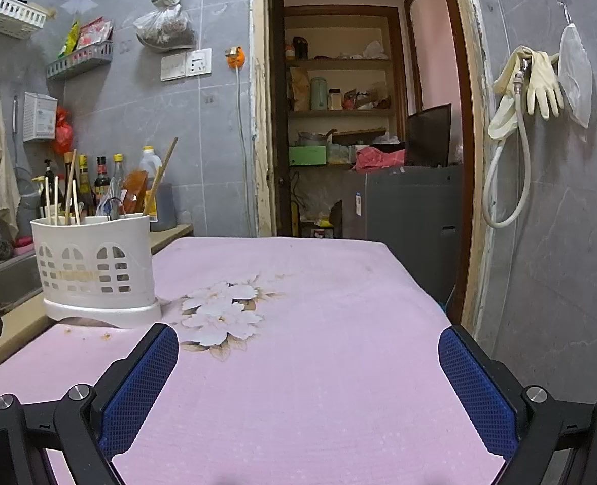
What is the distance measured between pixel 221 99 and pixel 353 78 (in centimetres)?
152.9

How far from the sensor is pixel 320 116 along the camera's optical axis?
6.745 feet

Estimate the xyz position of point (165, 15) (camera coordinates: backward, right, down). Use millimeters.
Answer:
(-693, -406, -680)

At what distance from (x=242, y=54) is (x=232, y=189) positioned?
16.41 inches

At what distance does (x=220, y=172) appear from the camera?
2.937ft

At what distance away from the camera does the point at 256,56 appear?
810 millimetres

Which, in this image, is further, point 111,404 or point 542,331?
point 542,331

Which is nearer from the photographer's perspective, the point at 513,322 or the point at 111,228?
the point at 111,228

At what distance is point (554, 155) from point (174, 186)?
1129 mm

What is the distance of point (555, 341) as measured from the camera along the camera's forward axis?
0.624m

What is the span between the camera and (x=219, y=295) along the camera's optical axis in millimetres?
412

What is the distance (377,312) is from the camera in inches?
13.61

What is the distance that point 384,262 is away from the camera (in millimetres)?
510

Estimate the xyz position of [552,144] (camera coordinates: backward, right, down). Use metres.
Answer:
(-0.623, 0.705, -0.270)

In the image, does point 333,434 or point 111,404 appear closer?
point 111,404

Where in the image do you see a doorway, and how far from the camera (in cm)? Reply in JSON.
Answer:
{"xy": [358, 126], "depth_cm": 206.2}

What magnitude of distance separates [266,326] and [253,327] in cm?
1.4

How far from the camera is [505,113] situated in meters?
0.689
